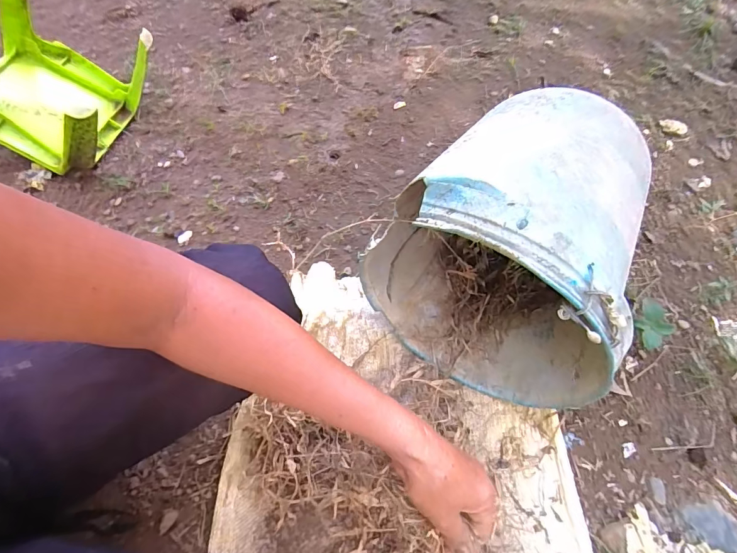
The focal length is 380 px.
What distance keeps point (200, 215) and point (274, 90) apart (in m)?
0.351

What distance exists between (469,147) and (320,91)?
56.2cm

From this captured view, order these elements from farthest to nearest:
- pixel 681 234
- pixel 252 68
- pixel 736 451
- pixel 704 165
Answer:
pixel 252 68 → pixel 704 165 → pixel 681 234 → pixel 736 451

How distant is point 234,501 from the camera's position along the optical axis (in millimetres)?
475

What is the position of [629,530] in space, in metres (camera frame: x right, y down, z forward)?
(0.312, 0.304, 0.450)

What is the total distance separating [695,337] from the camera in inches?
22.63

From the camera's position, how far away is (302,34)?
0.932m

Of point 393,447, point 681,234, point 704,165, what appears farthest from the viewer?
point 704,165

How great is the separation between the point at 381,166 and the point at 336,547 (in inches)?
24.54

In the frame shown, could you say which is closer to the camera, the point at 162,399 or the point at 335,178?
the point at 162,399

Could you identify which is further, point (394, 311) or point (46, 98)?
point (46, 98)

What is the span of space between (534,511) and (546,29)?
1.065 meters

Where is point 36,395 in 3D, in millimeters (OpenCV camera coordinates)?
(-264, 95, 300)

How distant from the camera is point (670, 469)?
0.499 metres

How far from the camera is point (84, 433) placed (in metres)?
0.310

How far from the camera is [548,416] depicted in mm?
517

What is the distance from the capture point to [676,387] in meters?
0.551

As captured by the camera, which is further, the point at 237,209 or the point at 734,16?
the point at 734,16

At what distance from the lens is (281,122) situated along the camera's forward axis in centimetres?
81.2

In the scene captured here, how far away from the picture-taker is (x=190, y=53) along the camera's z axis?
0.935 meters

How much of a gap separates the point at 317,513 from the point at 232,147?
0.673 m

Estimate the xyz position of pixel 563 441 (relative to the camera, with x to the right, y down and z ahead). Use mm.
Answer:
(259, 220, 502)

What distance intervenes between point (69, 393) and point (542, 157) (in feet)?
1.562
